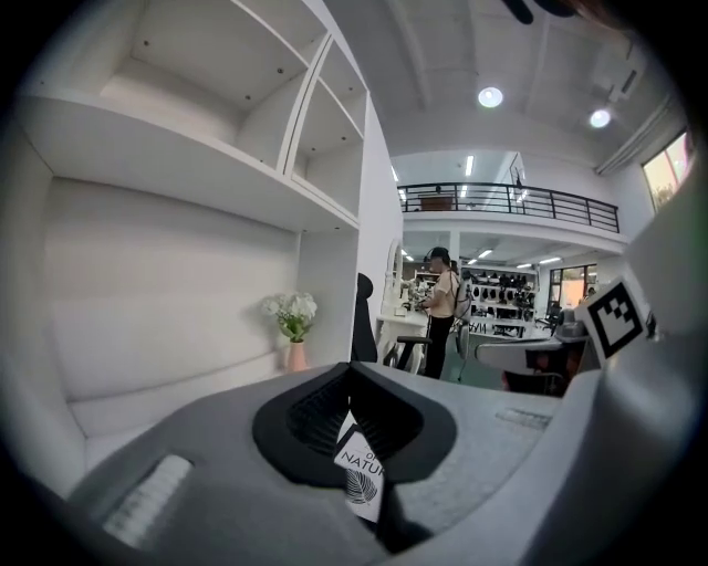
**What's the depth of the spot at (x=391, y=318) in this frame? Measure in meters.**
1.51 metres

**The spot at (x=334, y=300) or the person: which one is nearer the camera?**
the spot at (x=334, y=300)

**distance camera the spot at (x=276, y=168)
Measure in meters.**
0.22 metres

